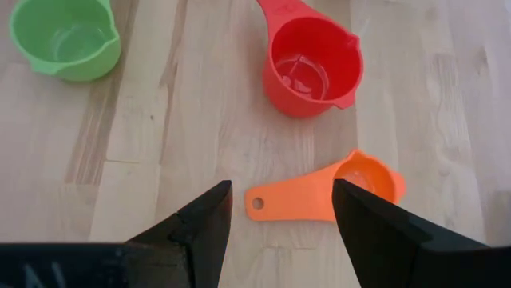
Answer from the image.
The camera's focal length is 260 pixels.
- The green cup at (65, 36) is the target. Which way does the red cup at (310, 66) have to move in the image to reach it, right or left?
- left
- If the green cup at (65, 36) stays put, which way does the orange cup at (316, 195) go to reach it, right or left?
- left
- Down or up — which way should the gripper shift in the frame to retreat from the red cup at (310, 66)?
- down
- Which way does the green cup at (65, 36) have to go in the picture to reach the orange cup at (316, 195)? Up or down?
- down
